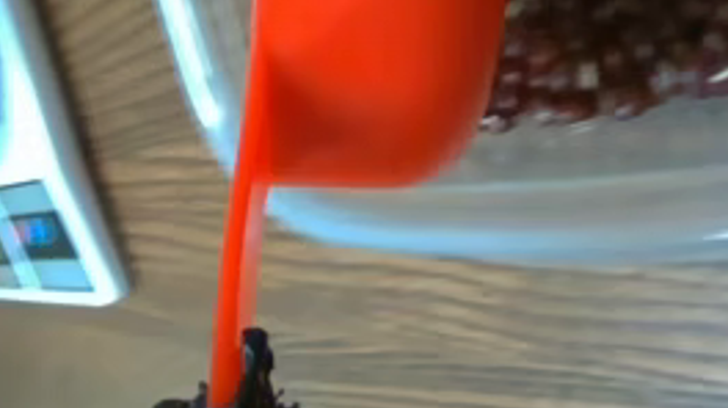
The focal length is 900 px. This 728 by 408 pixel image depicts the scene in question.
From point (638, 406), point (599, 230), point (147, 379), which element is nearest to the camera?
point (599, 230)

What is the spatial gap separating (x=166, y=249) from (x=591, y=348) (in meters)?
0.186

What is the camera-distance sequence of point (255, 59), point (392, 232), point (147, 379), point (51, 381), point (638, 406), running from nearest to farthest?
point (255, 59) < point (392, 232) < point (638, 406) < point (147, 379) < point (51, 381)

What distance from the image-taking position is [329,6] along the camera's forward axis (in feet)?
0.327

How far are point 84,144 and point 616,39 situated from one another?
0.892 feet

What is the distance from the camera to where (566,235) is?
145 millimetres

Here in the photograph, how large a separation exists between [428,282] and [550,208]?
0.125m

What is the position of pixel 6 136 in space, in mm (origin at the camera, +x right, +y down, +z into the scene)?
(-157, -29, 378)

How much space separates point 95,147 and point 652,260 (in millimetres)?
285

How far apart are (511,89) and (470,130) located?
0.070 m

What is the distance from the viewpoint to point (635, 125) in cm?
17.3

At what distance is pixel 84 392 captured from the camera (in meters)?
0.464

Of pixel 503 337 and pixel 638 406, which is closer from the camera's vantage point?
pixel 638 406

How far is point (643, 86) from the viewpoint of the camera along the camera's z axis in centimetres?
16.5

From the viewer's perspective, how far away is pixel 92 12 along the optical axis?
342mm

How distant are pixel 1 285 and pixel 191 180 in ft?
0.599

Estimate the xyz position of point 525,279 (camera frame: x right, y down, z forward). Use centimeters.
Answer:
(4.1, 1.9, 24.5)

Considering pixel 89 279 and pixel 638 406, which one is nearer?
pixel 638 406

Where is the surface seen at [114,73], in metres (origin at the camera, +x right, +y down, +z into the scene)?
(-0.099, -0.052, 0.345)

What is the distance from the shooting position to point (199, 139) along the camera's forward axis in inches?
12.61

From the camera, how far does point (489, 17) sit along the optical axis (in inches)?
4.28

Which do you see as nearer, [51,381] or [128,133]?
[128,133]

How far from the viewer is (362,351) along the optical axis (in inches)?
11.81
